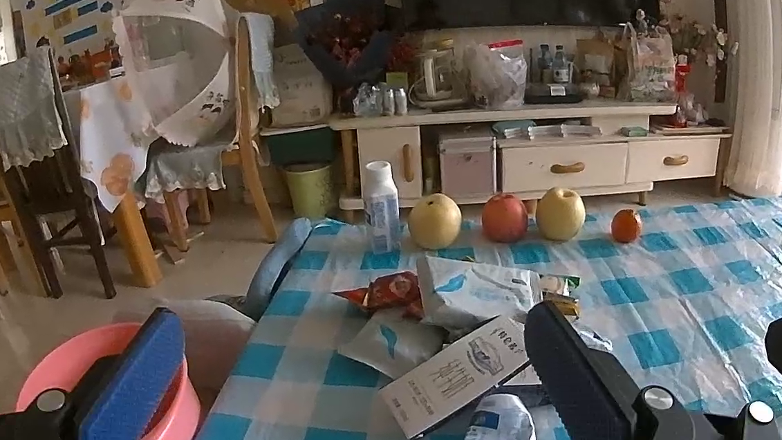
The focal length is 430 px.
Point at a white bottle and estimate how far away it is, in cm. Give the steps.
Position in the image: (381, 205)
Opposite edges: (377, 161), (386, 251)
Size in pixels = sqrt((386 - 377)**2 + (251 - 161)**2) = 90 px
Physical size ~ 13.8 cm
Distance from the camera = focal length * physical size / size in pixels = 430 * 13.8 / 90 = 65.9 cm
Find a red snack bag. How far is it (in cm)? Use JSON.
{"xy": [386, 292], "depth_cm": 47.2}
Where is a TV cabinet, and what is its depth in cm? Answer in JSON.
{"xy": [532, 146], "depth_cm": 152.0}
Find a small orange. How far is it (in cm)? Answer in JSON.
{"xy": [625, 224], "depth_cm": 54.9}
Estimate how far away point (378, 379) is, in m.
0.397
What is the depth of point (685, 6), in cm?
142.0
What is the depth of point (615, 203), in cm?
155.1
